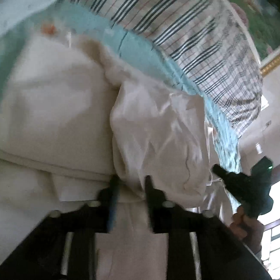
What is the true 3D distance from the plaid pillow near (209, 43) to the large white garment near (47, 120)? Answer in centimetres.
50.9 cm

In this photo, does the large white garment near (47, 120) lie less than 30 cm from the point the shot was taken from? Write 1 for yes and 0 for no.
1

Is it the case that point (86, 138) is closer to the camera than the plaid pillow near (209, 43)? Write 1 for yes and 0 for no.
1

